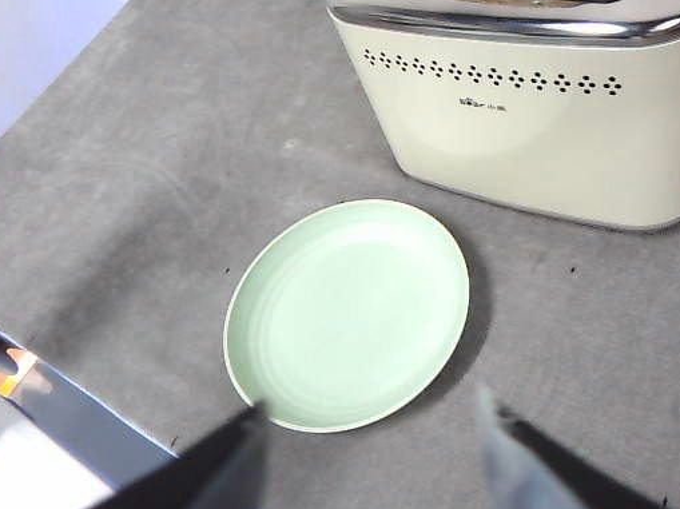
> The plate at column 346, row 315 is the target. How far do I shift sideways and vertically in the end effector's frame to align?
2.5 cm left / 11.2 cm down
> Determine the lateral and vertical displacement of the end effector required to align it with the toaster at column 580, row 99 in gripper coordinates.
11.1 cm right / 5.4 cm up
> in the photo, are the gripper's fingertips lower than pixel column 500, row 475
no
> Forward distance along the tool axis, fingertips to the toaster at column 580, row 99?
23.3 cm
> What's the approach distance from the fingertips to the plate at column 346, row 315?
32.1 cm
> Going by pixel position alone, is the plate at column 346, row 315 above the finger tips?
yes
